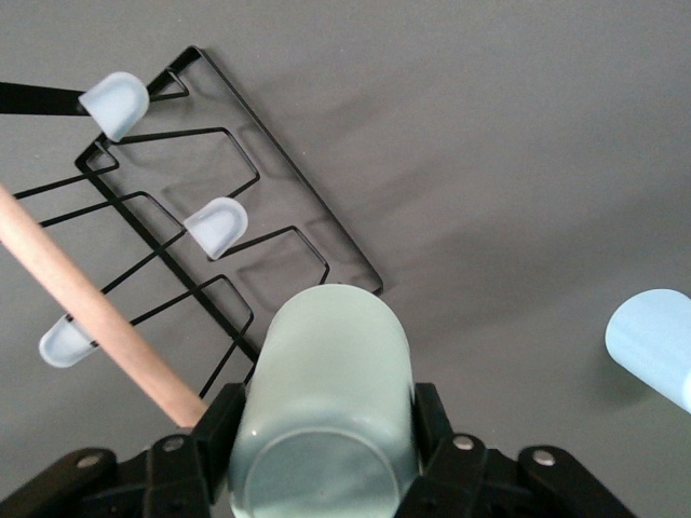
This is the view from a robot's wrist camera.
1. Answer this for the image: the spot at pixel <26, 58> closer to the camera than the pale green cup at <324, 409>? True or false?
false
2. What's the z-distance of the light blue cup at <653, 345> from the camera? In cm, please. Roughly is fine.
Roughly 30 cm from the viewpoint.
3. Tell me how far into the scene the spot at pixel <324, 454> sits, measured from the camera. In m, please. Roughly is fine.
Close to 0.11 m.
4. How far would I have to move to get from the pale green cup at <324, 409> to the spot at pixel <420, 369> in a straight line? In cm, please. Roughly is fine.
roughly 27 cm
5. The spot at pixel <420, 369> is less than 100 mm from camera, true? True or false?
false
